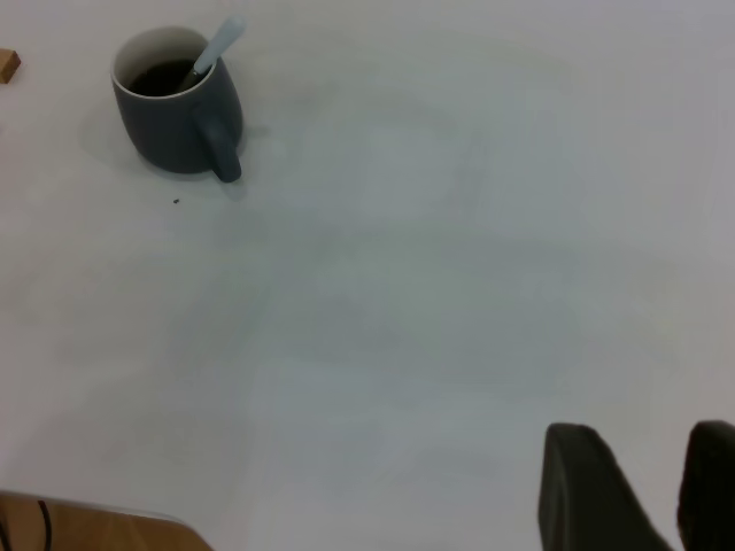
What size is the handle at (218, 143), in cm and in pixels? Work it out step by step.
True span ≈ 6.4 cm
Edges: (205, 106), (233, 182)
Apparent span = √((233 - 205)² + (182 - 106)²) = 81 px
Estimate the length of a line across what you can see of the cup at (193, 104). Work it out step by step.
True span ≈ 9.3 cm
Edges: (125, 127), (236, 90)
Apparent span = √((236 - 125)² + (127 - 90)²) = 117 px
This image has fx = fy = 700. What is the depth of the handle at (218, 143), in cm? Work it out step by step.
Depth = focal length · true span / apparent span = 700 · 6.4 / 81 = 55.3 cm
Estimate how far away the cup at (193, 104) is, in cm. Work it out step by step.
Depth = focal length · true span / apparent span = 700 · 9.3 / 117 = 55.6 cm
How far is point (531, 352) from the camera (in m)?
0.515
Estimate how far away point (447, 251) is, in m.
0.557
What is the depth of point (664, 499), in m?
0.464
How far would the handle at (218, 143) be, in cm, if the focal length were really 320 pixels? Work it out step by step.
Depth = focal length · true span / apparent span = 320 · 6.4 / 81 = 25.3 cm
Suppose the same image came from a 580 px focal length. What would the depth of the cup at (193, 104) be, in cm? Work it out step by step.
Depth = focal length · true span / apparent span = 580 · 9.3 / 117 = 46.1 cm
